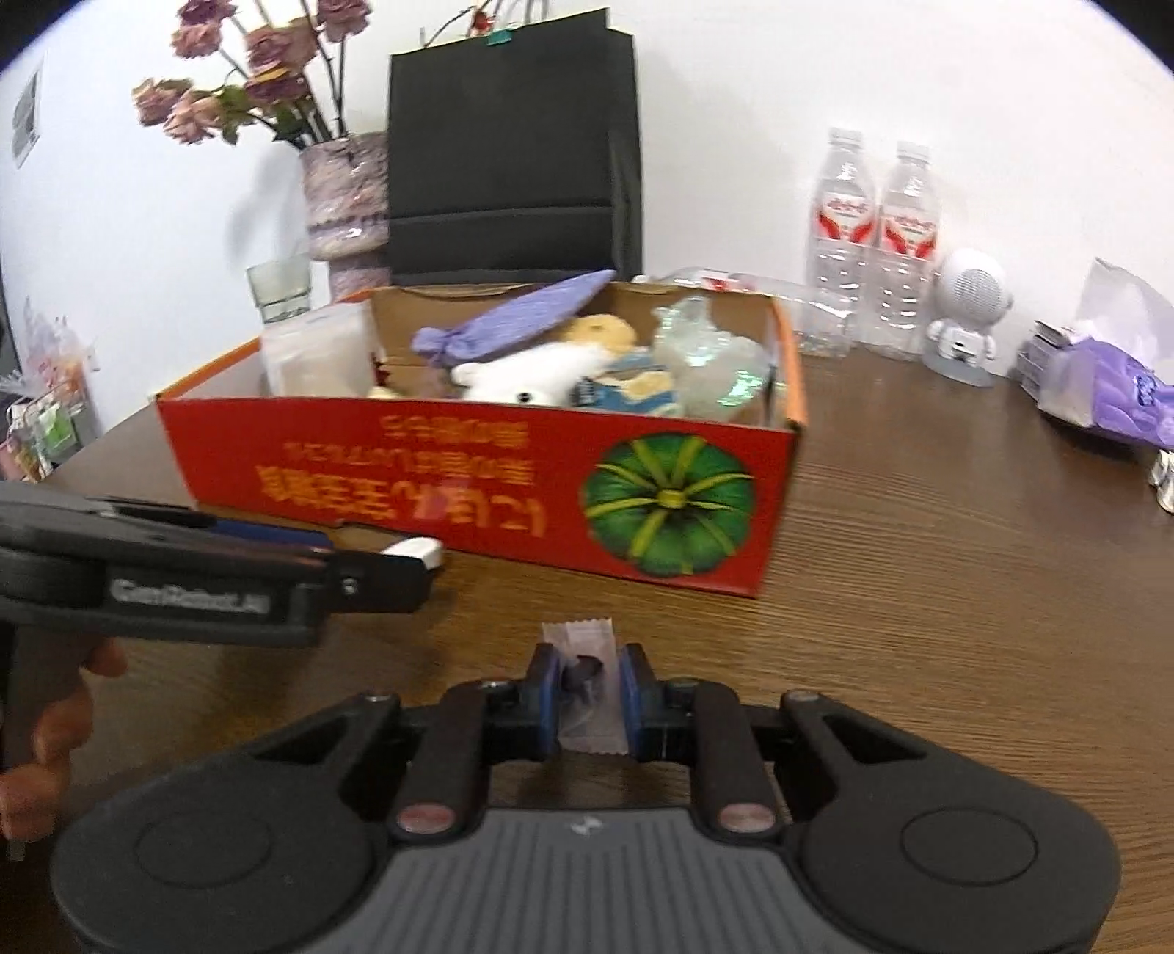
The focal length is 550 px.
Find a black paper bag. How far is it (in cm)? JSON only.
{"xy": [515, 140], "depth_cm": 41.7}
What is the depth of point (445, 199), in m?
0.47
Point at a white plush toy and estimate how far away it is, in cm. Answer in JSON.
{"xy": [540, 376], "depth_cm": 28.2}
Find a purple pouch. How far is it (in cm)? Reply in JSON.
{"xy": [507, 326], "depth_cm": 34.3}
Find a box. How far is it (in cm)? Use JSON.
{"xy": [670, 501], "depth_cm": 18.4}
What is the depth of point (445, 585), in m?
0.21
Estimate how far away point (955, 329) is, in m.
0.43
